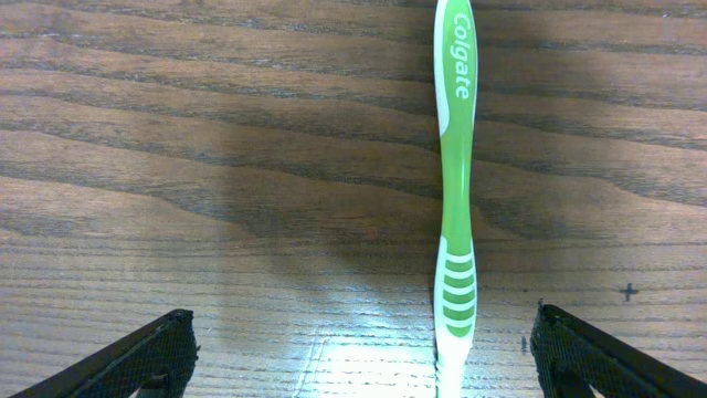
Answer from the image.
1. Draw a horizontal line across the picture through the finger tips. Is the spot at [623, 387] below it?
Yes.
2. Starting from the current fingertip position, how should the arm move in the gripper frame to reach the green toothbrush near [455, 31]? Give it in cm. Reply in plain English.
To get to the green toothbrush near [455, 31]: 3.1 centimetres right, 7.0 centimetres up and 4.8 centimetres forward.
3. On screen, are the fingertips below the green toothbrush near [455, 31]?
Yes.
